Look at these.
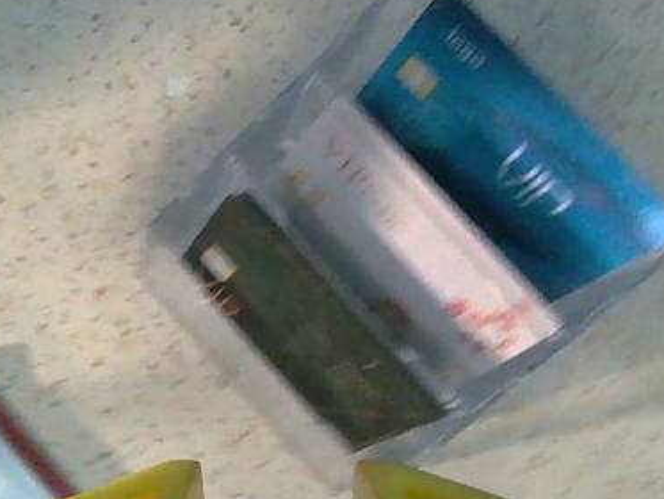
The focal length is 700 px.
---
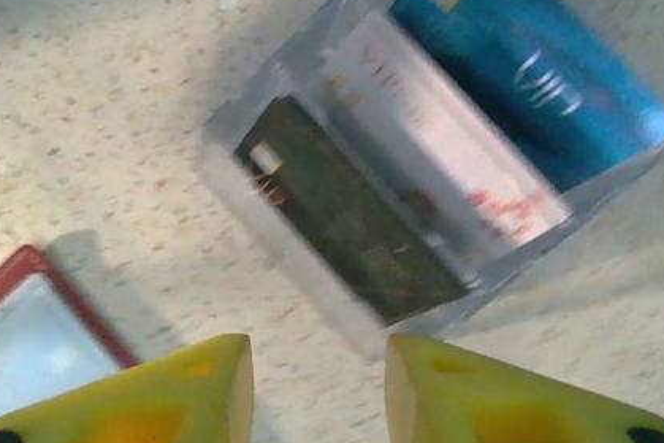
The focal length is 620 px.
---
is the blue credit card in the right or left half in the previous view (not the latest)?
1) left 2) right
2) right
